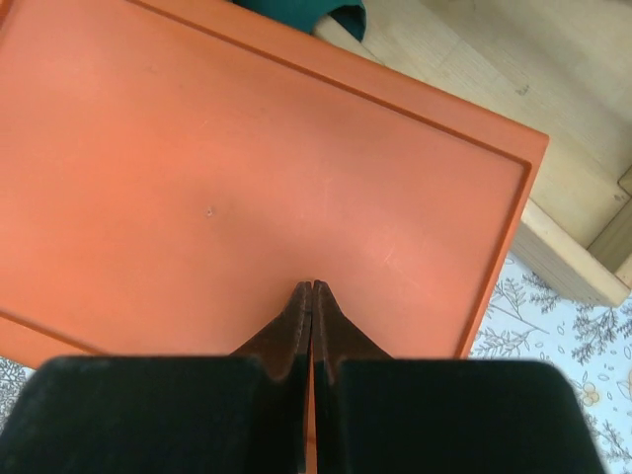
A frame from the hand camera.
the point at (x=331, y=181) distance from lens = 0.156 meters
camera depth of the point at (x=550, y=221) = 0.252 meters
the point at (x=24, y=122) z-depth = 0.151 meters
the point at (x=523, y=178) depth estimate = 0.156 meters
the point at (x=331, y=181) / the point at (x=90, y=239) distance = 0.098 meters
depth to the point at (x=187, y=295) = 0.152 meters
